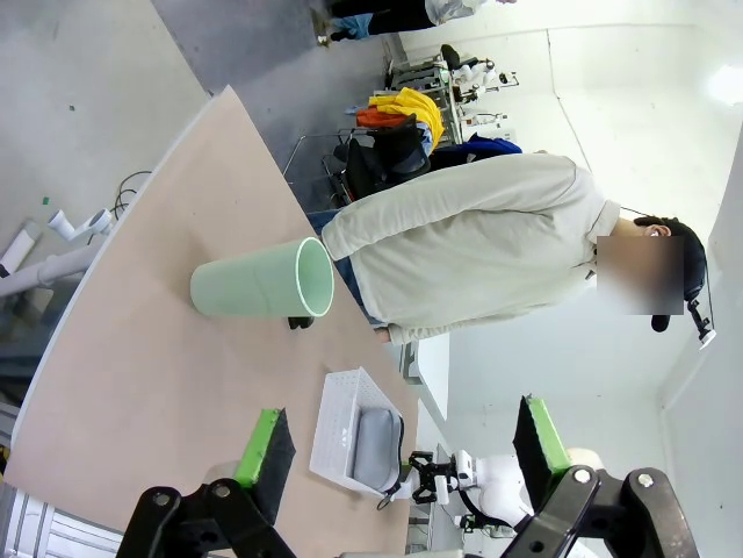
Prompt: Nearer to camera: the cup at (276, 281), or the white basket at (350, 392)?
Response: The cup, it seems.

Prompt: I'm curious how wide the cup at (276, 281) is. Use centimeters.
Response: About 7.5 cm across.

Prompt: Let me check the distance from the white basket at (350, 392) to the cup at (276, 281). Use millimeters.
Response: About 395 mm, straight-line.

